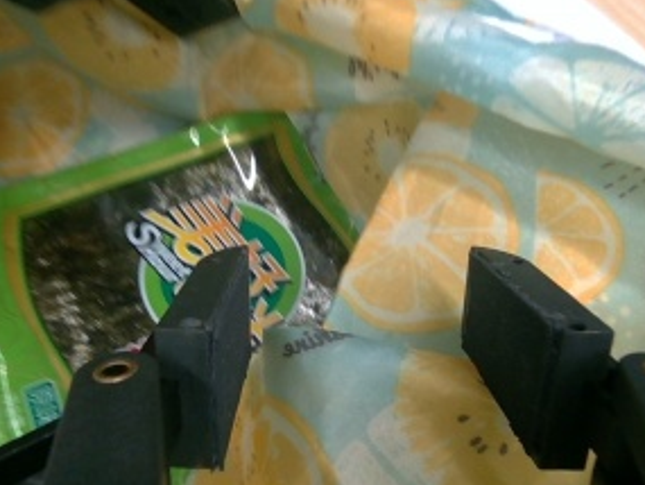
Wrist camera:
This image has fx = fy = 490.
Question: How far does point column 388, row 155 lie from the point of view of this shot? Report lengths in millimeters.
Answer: Approx. 155 mm

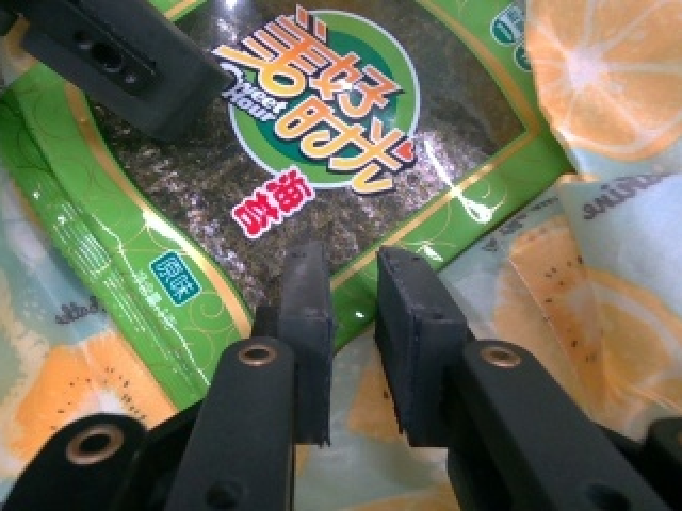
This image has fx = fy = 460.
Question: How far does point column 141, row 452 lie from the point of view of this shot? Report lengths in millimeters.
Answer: Approx. 55 mm

